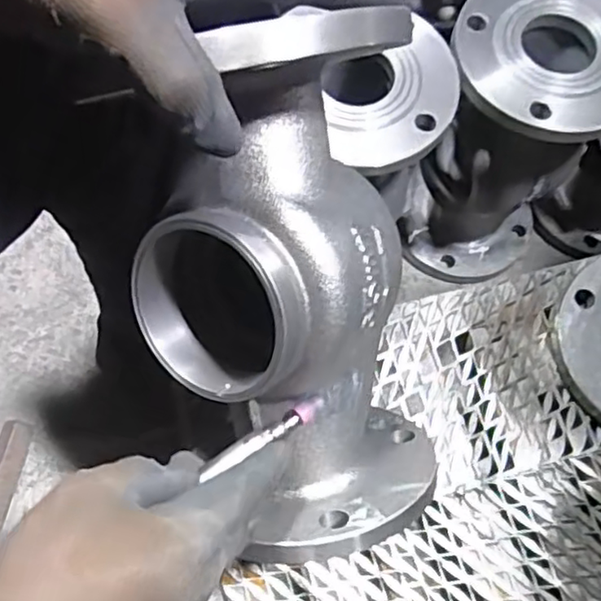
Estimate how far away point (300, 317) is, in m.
0.305
